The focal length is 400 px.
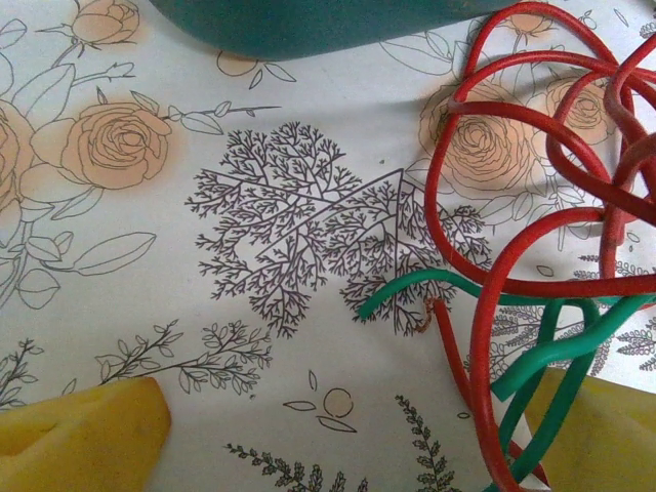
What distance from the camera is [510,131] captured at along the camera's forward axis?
12.8cm

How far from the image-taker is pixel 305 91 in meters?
0.120

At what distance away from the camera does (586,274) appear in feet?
0.392

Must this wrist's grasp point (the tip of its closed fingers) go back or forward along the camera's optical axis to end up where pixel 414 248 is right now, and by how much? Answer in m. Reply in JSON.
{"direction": "forward", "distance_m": 0.019}

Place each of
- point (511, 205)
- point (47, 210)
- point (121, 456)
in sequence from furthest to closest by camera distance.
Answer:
1. point (511, 205)
2. point (47, 210)
3. point (121, 456)

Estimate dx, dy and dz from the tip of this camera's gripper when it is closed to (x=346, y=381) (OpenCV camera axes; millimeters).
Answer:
(2, 0, 8)

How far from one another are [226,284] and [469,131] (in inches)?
3.44

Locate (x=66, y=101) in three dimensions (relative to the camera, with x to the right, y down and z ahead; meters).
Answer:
(-0.072, -0.040, 0.108)

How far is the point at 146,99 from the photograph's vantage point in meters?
0.112

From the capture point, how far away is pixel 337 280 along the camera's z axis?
108mm

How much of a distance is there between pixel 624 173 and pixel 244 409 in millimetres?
96

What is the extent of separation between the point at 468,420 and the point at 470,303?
0.031 m

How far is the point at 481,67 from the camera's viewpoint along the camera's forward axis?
0.132 metres

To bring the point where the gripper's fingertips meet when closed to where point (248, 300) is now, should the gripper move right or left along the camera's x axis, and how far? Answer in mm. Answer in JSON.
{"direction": "left", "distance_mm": 23}

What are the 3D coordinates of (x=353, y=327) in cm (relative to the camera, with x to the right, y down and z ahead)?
(0.6, 2.1, 10.5)

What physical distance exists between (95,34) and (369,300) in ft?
0.358

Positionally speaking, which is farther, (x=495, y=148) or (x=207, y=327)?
(x=495, y=148)

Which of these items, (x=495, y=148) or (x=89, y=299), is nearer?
(x=89, y=299)

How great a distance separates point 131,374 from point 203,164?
57 millimetres

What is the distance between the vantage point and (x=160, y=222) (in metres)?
0.104

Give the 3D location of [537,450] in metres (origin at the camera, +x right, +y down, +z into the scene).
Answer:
(0.041, 0.041, 0.079)

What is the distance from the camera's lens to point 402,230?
4.48 inches

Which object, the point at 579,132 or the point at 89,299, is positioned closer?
the point at 89,299

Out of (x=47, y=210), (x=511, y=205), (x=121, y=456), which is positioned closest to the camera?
(x=121, y=456)

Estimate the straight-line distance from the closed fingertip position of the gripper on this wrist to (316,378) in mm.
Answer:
9

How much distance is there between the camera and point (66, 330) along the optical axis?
94mm

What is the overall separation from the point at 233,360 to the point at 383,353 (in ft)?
0.126
